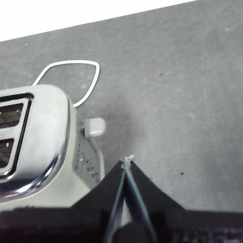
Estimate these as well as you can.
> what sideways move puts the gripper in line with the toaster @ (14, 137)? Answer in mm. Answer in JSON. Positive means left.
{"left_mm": 126}
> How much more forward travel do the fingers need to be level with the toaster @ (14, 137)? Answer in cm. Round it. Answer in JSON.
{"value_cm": 11}
